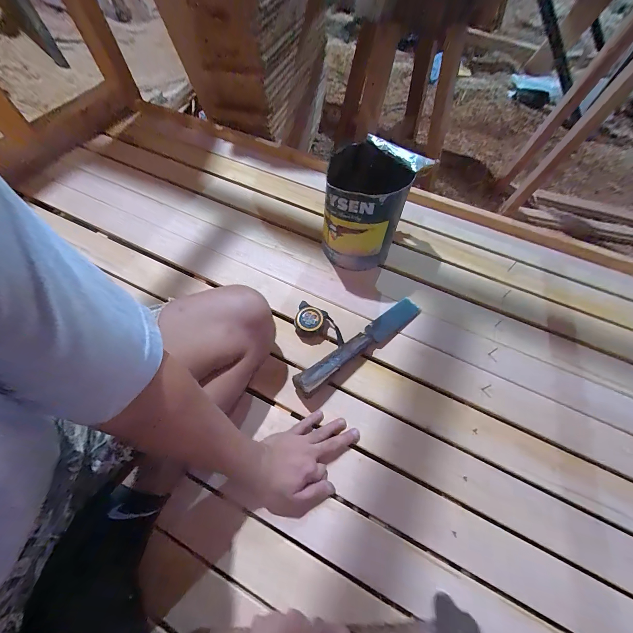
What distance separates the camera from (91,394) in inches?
9.30

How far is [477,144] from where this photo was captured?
1.233m

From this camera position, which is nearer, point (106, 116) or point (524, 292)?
point (524, 292)

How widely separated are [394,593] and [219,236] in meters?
0.739

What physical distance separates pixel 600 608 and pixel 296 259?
73.3 cm

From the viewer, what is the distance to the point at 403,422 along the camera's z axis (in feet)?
1.655

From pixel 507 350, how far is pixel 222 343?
1.724ft

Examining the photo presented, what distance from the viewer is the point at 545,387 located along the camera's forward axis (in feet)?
1.704

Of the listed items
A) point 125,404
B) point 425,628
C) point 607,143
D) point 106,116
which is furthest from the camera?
point 607,143

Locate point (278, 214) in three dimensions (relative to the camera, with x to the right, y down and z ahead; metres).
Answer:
(-0.099, -0.265, 0.742)

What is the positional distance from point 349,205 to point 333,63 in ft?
5.012

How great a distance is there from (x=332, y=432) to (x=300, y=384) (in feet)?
0.323

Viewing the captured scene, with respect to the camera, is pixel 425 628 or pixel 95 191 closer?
pixel 425 628

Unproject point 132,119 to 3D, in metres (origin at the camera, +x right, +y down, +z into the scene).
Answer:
(-0.571, -0.611, 0.890)

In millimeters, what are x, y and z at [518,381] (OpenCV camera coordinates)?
(371, 120, 527)

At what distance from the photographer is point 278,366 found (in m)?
0.551

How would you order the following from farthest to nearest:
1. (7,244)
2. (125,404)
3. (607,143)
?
(607,143) > (125,404) > (7,244)

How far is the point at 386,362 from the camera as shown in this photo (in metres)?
0.554

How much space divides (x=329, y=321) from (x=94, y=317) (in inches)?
16.04

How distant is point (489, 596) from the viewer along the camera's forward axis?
1.285ft

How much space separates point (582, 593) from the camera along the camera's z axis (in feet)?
1.295

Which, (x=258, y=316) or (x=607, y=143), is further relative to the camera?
(x=607, y=143)

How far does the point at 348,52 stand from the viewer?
1.581 metres
